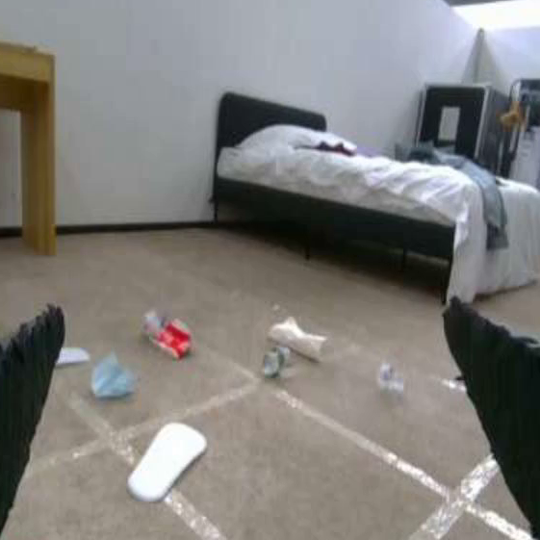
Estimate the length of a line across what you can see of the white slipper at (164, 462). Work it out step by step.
True size ≈ 9.6 cm
Edges: (148, 448), (180, 476)
Apparent size = √((180 − 148)² + (476 − 448)²) = 43 px
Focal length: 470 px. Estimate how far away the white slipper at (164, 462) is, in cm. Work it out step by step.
Distance = focal length × true size ÷ apparent size = 470 × 9.6 ÷ 43 = 104.9 cm
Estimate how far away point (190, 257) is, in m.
2.96
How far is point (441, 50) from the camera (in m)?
6.11
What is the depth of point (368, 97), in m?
5.16
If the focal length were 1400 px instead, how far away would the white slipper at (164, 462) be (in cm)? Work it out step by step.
Distance = focal length × true size ÷ apparent size = 1400 × 9.6 ÷ 43 = 312.6 cm
